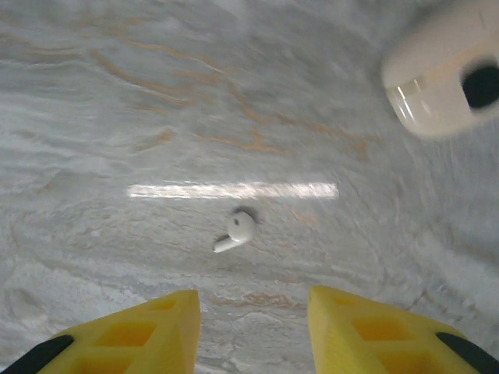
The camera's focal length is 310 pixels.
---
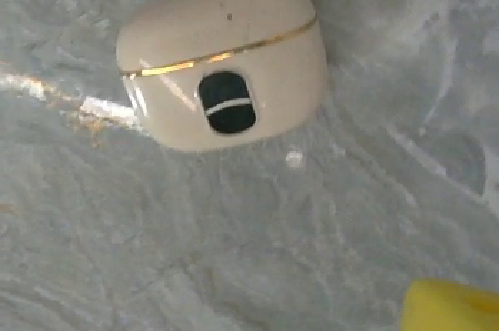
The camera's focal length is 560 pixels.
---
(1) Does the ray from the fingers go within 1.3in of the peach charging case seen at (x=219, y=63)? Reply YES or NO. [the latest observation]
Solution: YES.
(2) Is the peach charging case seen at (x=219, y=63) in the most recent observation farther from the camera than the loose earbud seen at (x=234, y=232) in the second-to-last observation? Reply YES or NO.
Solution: NO.
